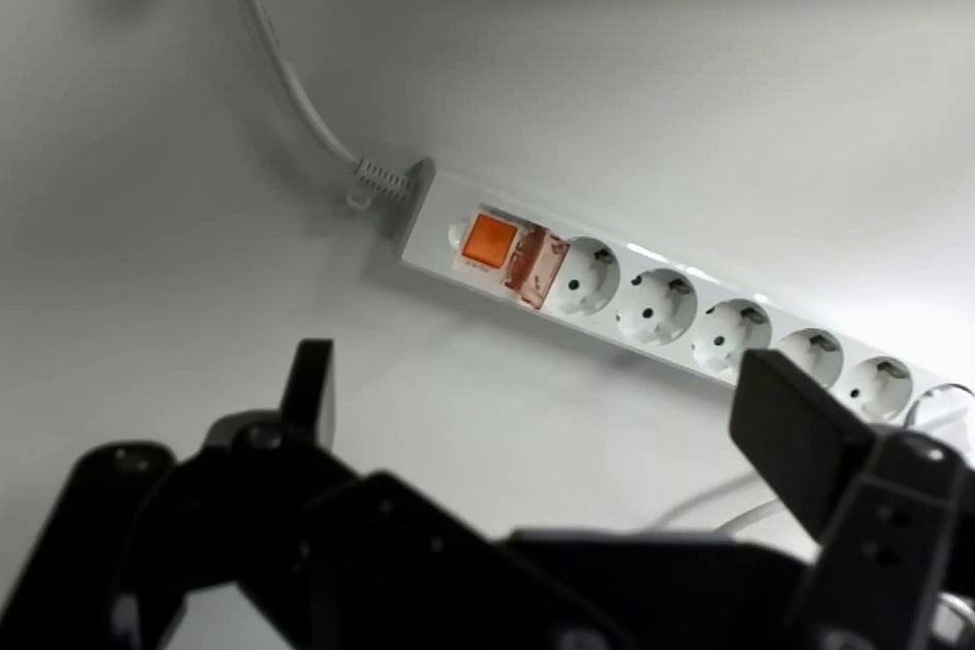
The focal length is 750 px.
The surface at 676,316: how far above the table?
1.3 in

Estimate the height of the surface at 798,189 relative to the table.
0.0 in

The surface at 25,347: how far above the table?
0.0 in

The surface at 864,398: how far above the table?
1.4 in

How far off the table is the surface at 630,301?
1.1 in

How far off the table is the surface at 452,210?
1.5 in

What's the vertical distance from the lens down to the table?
14.6 in

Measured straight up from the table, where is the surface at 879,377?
1.3 in

